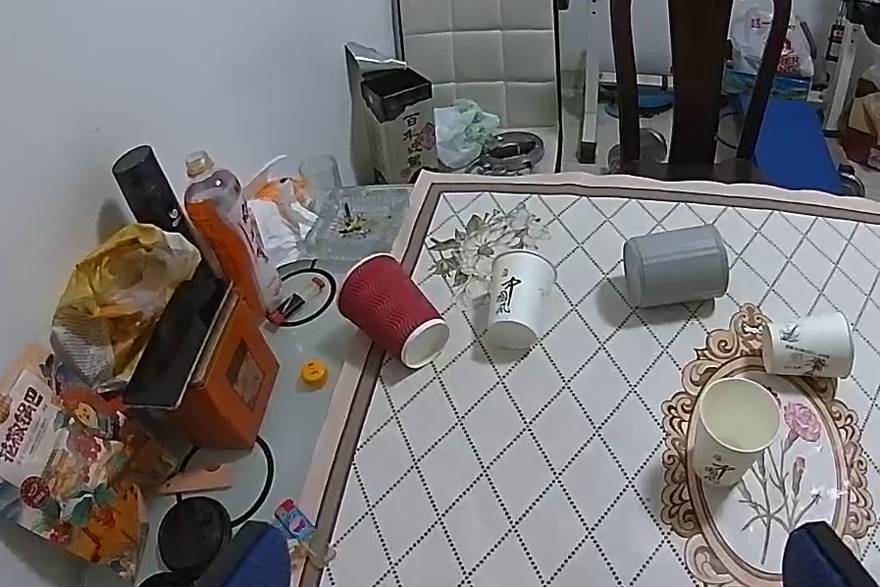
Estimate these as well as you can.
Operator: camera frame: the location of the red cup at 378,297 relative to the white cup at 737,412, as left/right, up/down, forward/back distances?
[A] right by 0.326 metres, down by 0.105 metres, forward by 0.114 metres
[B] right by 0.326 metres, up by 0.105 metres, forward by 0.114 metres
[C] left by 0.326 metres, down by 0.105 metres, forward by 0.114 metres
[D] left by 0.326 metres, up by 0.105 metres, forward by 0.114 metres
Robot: D
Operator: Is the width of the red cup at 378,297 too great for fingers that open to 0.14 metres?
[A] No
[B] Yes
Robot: A
